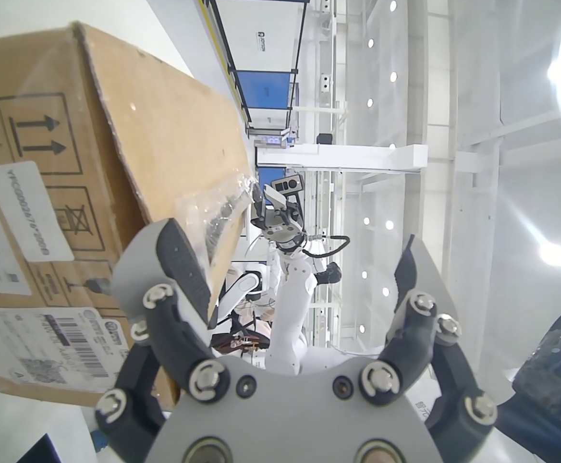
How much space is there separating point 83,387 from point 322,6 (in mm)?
6974

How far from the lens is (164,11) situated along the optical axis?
1656mm

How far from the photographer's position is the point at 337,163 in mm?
5701

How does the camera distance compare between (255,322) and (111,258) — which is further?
(255,322)

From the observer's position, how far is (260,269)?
7.048 feet

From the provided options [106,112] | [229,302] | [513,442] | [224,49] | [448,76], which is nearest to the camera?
[106,112]

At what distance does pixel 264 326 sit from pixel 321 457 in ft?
9.452

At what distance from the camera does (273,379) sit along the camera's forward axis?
0.062 m

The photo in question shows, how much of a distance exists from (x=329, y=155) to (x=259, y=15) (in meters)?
3.666

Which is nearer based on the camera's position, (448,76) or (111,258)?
(111,258)

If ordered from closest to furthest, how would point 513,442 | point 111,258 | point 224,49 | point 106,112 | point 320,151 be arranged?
point 106,112
point 111,258
point 513,442
point 224,49
point 320,151

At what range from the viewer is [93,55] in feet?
0.275

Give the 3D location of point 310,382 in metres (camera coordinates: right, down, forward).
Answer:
(0.008, 0.040, 0.061)

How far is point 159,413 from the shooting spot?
0.237 feet

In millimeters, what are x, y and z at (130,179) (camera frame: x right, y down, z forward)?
(-67, -23, 104)

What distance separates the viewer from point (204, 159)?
19.4 centimetres

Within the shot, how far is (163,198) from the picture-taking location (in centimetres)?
12.5

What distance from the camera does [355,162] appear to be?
5.539 meters

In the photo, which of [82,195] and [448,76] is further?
[448,76]

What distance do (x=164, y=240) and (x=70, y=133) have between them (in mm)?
59

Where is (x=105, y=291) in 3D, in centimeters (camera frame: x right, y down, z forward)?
(-9.6, 3.3, 12.8)

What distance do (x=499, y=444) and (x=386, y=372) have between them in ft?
1.427

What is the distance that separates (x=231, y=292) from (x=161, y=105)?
2052 mm
